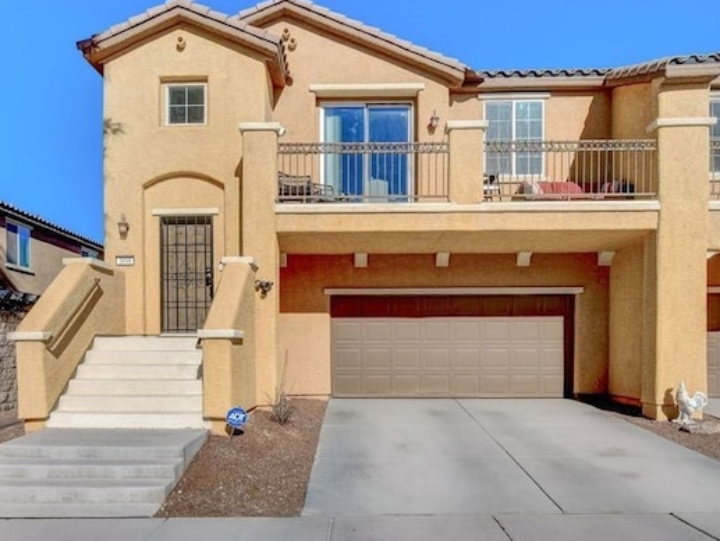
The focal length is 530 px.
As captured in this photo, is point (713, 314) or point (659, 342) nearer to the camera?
point (659, 342)

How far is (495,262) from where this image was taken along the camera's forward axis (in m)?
11.6

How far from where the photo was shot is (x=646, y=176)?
418 inches

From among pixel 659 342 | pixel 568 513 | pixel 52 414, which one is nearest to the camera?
pixel 568 513

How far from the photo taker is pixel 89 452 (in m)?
6.32

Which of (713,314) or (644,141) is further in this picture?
(713,314)

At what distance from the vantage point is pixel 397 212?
9.58 metres

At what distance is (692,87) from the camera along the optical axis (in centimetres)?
971

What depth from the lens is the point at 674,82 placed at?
31.9ft

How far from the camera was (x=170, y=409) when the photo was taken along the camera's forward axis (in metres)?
7.58

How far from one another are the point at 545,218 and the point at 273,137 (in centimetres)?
500

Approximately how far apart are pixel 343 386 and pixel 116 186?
6.30 m

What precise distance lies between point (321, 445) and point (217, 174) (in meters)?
5.76

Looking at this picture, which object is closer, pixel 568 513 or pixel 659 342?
pixel 568 513

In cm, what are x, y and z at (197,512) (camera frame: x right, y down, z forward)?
(-169, 251, 545)

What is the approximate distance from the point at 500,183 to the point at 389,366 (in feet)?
14.8

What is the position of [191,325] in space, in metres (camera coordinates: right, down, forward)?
(-3.44, 1.12, 10.73)

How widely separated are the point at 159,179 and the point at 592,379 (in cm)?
997

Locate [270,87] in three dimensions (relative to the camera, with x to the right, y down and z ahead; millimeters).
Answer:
(-1923, -3932, 11439)

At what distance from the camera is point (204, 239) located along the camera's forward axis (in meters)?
10.8

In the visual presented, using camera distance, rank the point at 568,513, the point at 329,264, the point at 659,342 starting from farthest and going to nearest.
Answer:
the point at 329,264 > the point at 659,342 > the point at 568,513

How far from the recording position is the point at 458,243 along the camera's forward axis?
10.6 metres

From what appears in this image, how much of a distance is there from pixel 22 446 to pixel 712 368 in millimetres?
12915
